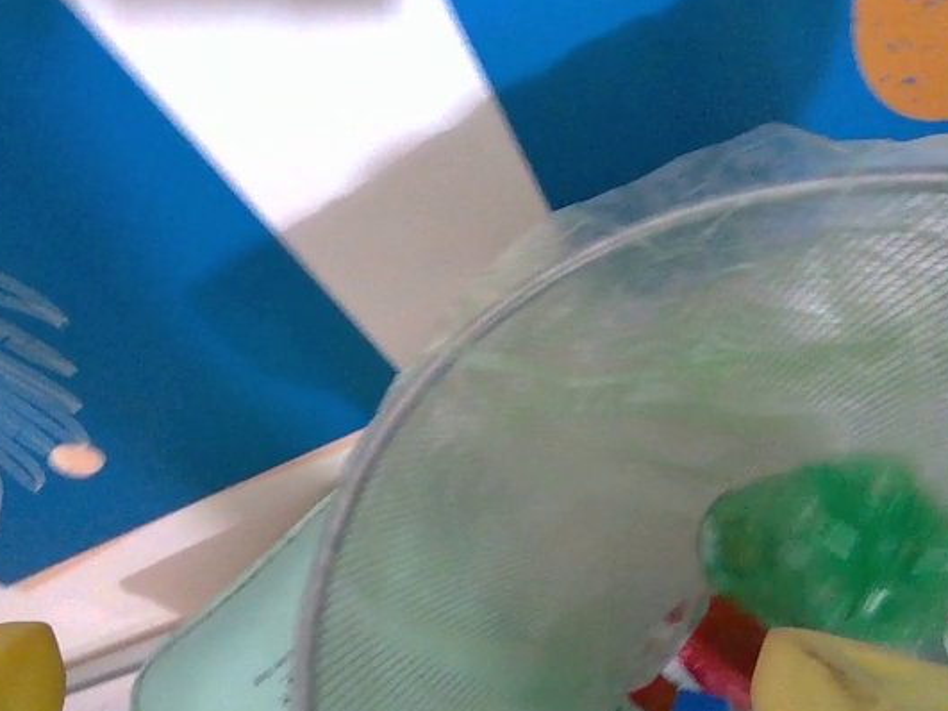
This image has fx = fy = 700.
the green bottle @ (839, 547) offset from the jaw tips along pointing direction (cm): 17
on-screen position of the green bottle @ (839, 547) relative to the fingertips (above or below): above
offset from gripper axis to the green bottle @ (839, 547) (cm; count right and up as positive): (18, -11)
